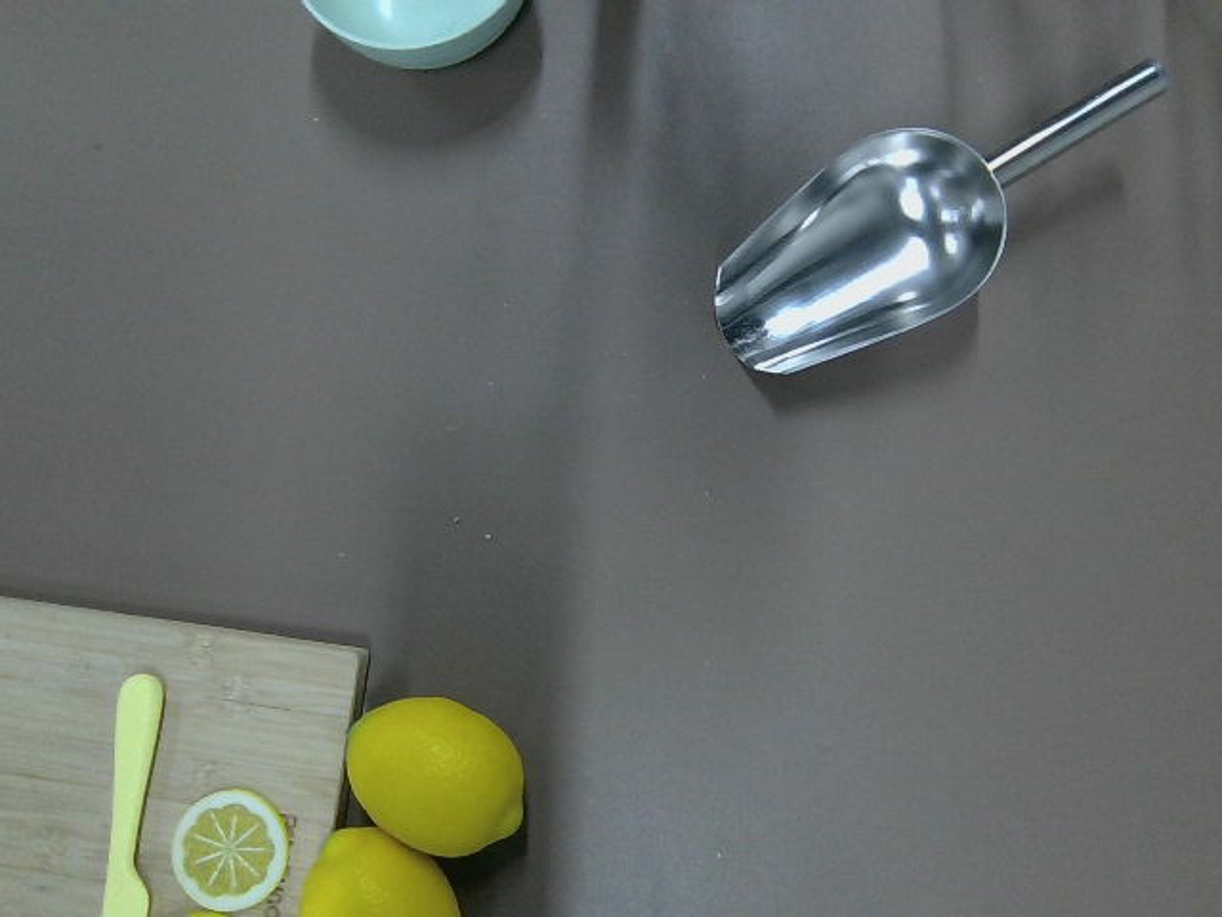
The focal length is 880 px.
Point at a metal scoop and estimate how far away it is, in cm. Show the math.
Location: (892, 234)
Endpoints: (885, 132), (993, 265)
Apparent size = sqrt((993 - 885)^2 + (265 - 132)^2) = 171 px
Physical size: about 8.5 cm
Depth = focal length * physical size / apparent size = 880 * 8.5 / 171 = 43.7 cm
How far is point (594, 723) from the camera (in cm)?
45.0
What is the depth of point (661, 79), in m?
0.495
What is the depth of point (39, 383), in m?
0.495
